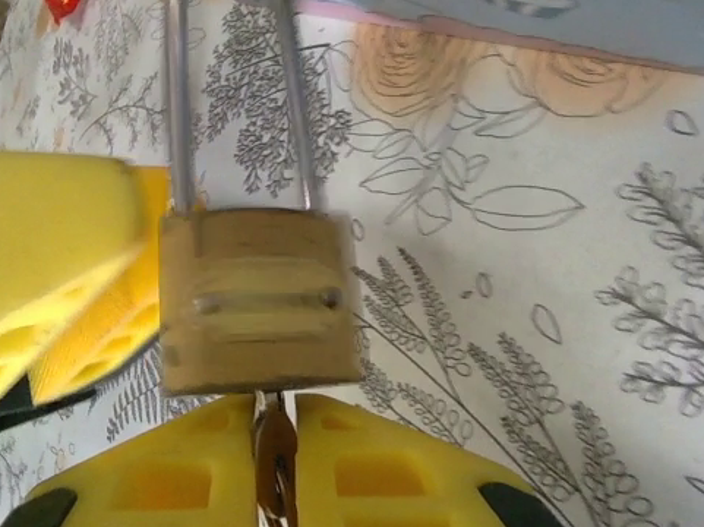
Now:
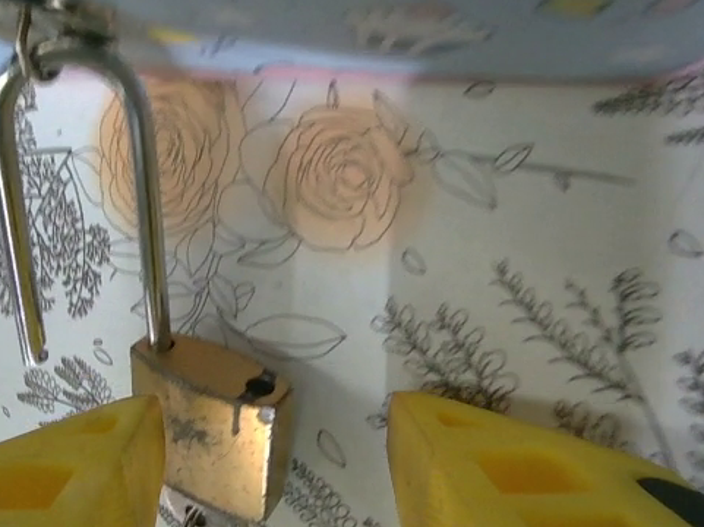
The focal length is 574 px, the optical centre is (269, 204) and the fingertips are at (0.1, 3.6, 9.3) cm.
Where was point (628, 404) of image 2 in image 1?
out of view
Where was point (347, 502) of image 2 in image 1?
[555, 383]
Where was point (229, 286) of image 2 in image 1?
[460, 159]
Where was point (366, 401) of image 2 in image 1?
[595, 275]
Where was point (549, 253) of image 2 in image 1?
out of view
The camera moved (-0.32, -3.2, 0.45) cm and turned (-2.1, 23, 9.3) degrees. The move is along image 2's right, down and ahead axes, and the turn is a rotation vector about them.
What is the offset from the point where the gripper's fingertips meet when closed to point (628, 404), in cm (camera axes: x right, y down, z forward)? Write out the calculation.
In image 1: out of view, so can't triangulate
Depth by eye ≈ 8.0 cm
Right of the camera = (x − centre x) × depth ÷ focal length = (628 − 269) × 8.0 ÷ 574 = 5.0 cm
Down from the camera = (y − centre y) × depth ÷ focal length = (404 − 204) × 8.0 ÷ 574 = 2.8 cm
From the fingertips = (right, down, depth) − fingertips = (5.0, 2.8, 8.0) − (0.1, 3.6, 9.3) = (4.9, -0.8, -1.3) cm
Would the fingertips close on that exact spot? maybe
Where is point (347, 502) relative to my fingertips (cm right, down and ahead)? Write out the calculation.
In image 1: (555, 383)
Lens distortion: small
With the camera's turn undone = (555, 383) rotated by (2.1, -23, -9.3) degrees = (323, 317)
Parallax in y = 317 − 502 = -185 px
Pixels from centre = 317 − 204 = 113 px
Depth = (focal length × move down − pixels from centre × move ahead) ÷ parallax = (574 × (-3.2) − 113 × 0.45) ÷ (-185) = (-1836.8 − 50.85) ÷ (-185) = -1887.65 ÷ (-185) = 10.2 cm
Right of the camera = (x − centre x) × depth ÷ focal length = (347 − 269) × 10.2 ÷ 574 = 1.4 cm
Down from the camera = (y − centre y) × depth ÷ focal length = (502 − 204) × 10.2 ÷ 574 = 5.3 cm
From the fingertips = (right, down, depth) − fingertips = (1.4, 5.3, 10.2) − (0.1, 3.6, 9.3) = (1.3, 1.7, 0.9) cm
Would the fingertips close on that exact spot? no
